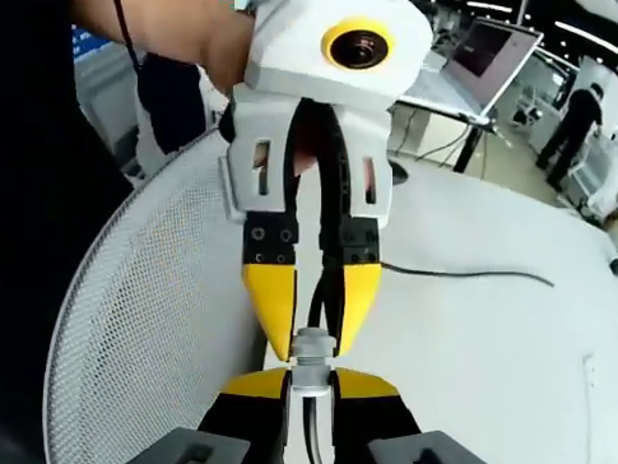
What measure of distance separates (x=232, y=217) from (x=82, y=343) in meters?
0.138

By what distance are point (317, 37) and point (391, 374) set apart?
30.4cm

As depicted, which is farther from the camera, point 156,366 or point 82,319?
point 156,366

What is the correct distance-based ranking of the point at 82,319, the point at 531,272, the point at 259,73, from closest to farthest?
the point at 259,73 < the point at 82,319 < the point at 531,272

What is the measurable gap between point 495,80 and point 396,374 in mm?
557

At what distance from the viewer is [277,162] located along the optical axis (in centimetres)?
11.8

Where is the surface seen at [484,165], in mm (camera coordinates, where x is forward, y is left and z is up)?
(2158, -1699, 654)

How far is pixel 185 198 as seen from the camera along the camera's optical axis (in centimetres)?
23.7

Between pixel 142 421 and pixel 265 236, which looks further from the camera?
pixel 142 421

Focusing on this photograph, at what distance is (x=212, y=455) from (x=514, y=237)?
0.593m

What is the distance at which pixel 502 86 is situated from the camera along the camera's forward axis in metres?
0.363

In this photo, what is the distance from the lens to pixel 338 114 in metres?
0.132

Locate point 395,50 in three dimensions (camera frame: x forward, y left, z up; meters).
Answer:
(0.086, -0.035, 0.072)

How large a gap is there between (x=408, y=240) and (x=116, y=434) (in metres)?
0.420

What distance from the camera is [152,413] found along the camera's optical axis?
14.8cm

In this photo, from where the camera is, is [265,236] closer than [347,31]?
No

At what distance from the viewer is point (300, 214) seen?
40.3 cm

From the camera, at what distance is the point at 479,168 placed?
2.145 metres

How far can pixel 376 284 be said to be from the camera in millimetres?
127

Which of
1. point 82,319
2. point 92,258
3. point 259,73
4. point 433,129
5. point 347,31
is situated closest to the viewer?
point 347,31

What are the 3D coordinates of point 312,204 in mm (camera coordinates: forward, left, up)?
(420, -6, 43)

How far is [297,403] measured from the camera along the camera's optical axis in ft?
0.763

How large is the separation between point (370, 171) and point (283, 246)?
0.061 meters
